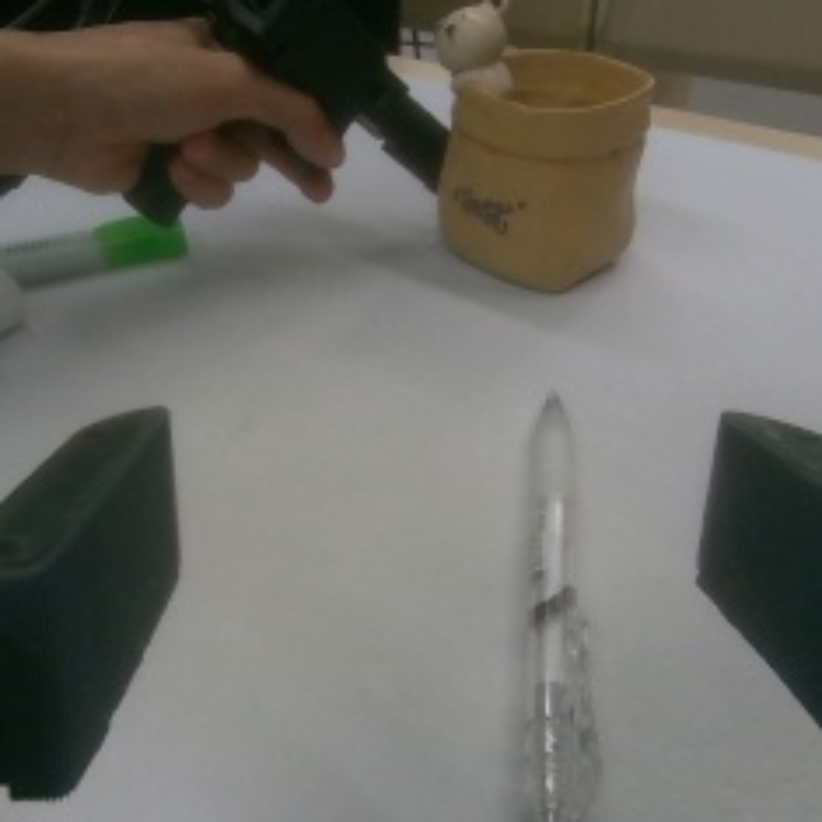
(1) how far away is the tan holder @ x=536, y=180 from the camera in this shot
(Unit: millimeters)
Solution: 293 mm.
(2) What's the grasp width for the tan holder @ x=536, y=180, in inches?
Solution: 3.0 in.
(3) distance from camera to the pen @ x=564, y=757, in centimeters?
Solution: 16.8 cm.
